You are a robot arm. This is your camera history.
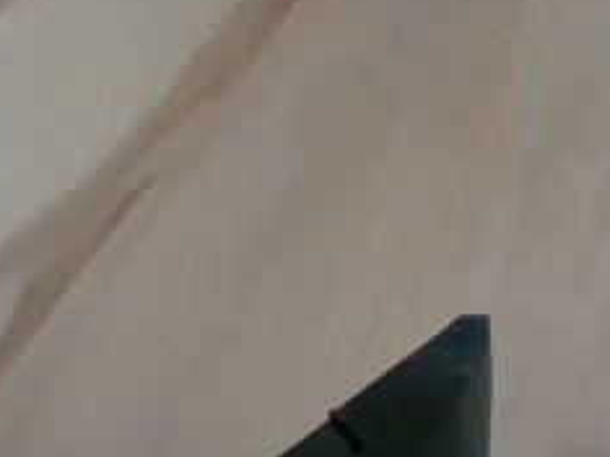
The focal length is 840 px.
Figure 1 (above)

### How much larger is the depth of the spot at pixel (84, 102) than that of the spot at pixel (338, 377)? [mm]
27 mm

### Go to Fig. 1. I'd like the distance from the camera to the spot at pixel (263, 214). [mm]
167 mm

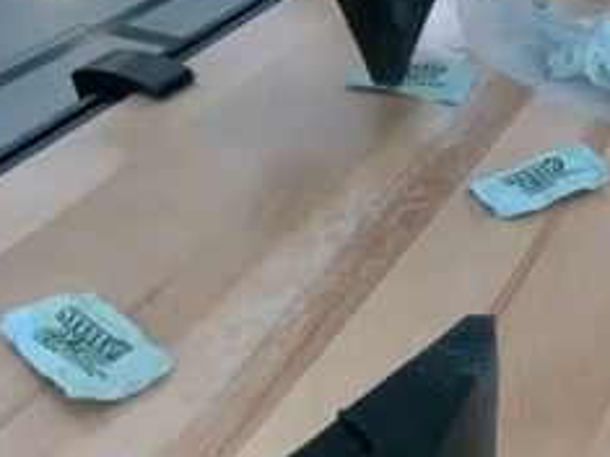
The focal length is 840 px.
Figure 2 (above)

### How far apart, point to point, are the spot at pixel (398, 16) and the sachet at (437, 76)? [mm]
53 mm

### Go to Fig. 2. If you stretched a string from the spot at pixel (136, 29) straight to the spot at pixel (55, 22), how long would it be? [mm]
243 mm

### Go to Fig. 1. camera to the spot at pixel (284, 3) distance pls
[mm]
194 mm

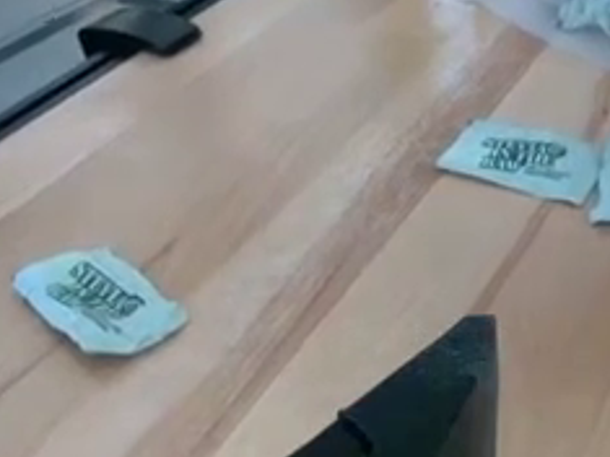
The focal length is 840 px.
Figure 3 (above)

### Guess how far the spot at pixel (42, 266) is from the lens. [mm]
312 mm

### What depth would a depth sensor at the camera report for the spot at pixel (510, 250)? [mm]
283 mm

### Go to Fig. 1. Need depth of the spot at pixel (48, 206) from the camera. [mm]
165 mm

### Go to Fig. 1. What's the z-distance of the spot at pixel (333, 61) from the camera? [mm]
187 mm

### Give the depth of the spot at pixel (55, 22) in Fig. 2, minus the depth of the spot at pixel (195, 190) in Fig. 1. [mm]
2470 mm

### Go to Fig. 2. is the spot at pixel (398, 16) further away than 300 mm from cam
Yep

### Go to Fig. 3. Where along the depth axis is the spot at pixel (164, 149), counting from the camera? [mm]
367 mm

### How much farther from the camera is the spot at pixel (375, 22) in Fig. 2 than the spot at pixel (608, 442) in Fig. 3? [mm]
168 mm

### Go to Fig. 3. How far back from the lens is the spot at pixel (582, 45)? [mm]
374 mm

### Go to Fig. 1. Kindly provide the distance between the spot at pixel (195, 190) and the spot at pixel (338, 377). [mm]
46 mm

